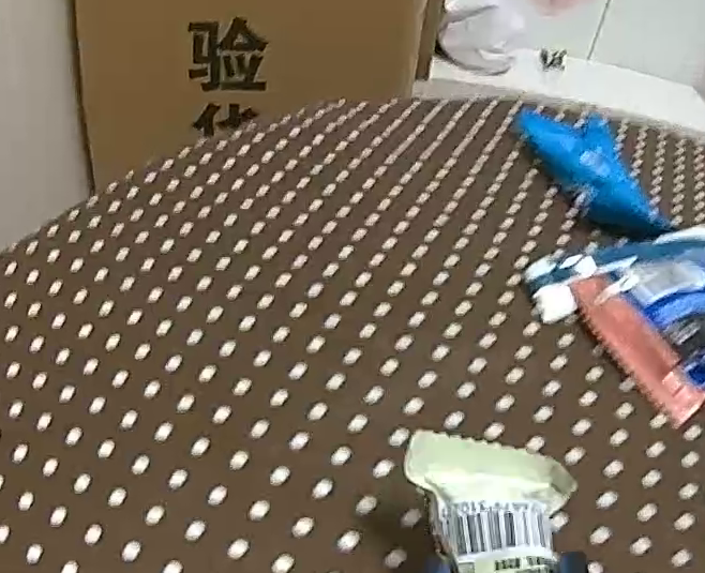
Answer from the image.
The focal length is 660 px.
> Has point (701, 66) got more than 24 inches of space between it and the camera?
yes
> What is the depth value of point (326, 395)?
18.8 centimeters
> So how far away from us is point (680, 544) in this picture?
15.1 centimeters
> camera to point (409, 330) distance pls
21.1 centimeters
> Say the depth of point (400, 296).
22.4 centimeters
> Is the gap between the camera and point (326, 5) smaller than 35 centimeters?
no
